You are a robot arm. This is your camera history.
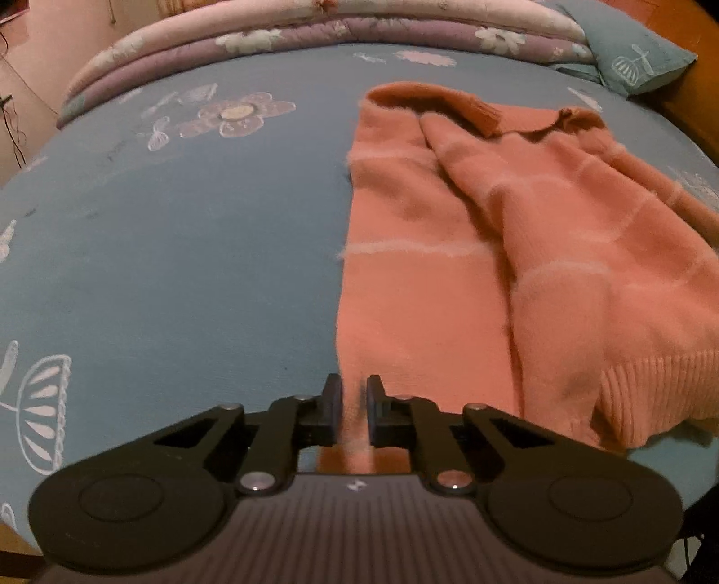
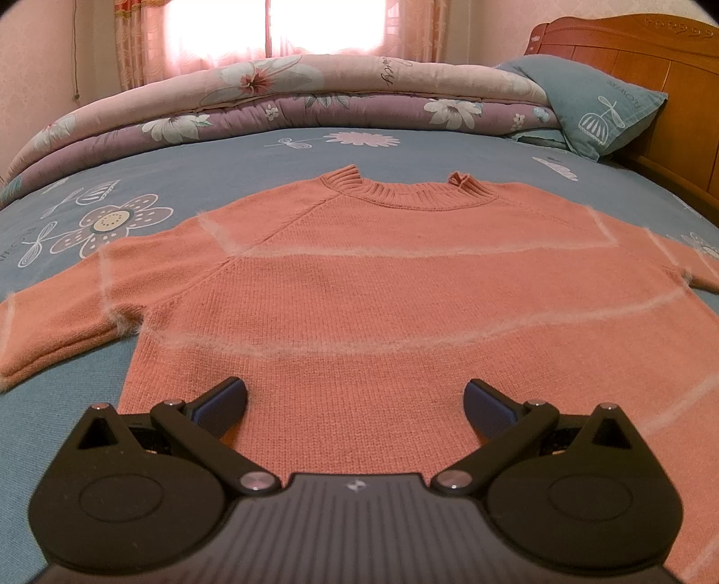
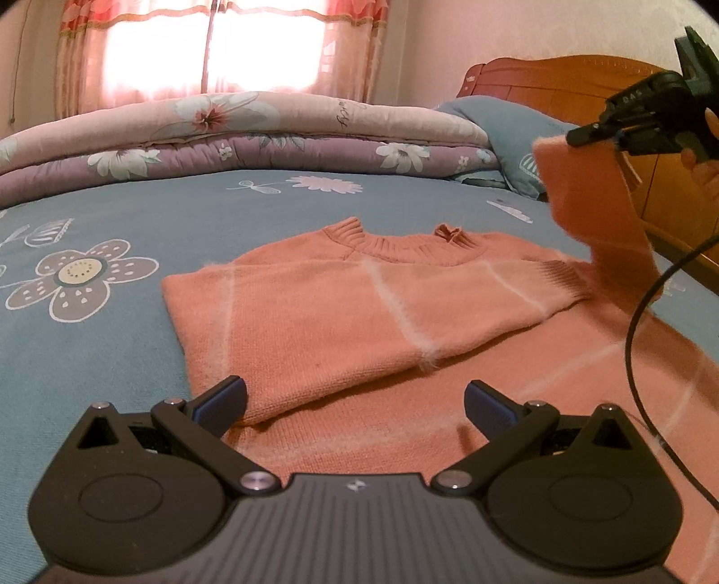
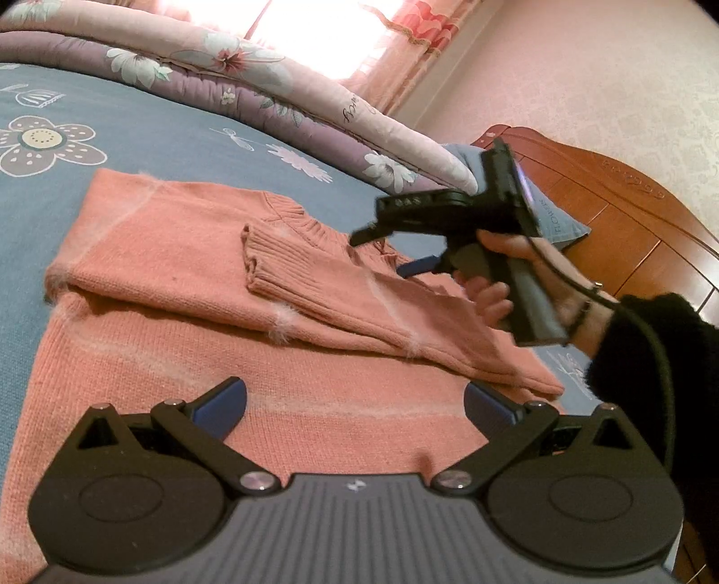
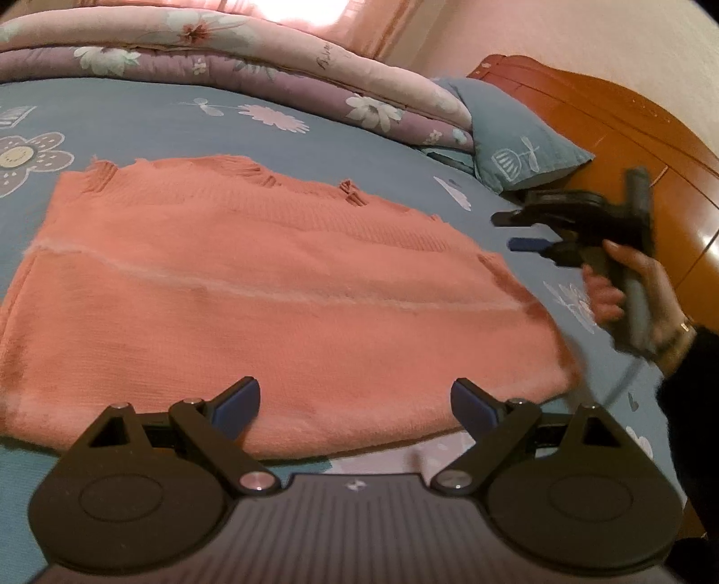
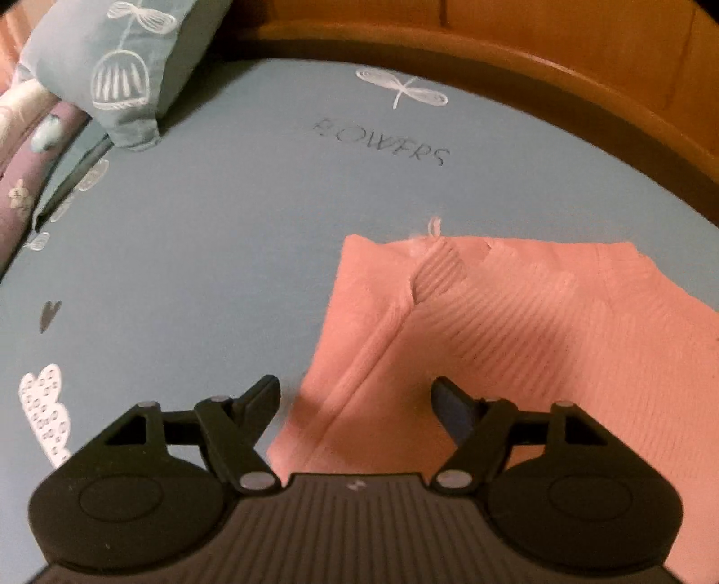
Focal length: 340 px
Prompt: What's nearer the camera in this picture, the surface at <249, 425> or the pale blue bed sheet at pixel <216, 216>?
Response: It's the surface at <249, 425>.

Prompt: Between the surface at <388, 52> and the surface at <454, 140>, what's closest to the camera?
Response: The surface at <454, 140> is the nearer one.

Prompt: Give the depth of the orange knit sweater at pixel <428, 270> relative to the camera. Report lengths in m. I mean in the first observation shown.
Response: Depth: 0.215 m.

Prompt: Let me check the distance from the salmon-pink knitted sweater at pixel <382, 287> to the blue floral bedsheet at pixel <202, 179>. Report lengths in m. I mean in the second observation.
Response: Just about 0.356 m.

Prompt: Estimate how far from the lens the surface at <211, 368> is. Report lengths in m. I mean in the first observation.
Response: Approximately 0.193 m.

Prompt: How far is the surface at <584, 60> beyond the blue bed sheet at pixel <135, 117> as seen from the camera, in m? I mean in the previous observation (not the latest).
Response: About 0.529 m.

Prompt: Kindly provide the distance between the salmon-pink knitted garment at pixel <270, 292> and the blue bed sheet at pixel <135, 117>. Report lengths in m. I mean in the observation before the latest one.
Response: Roughly 0.410 m.

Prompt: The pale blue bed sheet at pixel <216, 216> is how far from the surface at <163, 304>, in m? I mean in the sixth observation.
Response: I'd say 0.070 m.

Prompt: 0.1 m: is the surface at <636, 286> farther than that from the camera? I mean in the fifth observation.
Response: yep

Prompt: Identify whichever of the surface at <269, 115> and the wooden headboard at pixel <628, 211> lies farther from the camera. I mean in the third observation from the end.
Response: The wooden headboard at pixel <628, 211> lies farther out.

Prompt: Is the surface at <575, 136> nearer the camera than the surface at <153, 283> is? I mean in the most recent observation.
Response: nope

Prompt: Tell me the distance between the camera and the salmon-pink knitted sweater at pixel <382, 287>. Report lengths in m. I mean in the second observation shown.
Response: 0.203 m, roughly.

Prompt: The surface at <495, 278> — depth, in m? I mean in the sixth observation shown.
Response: Estimated at 0.184 m.

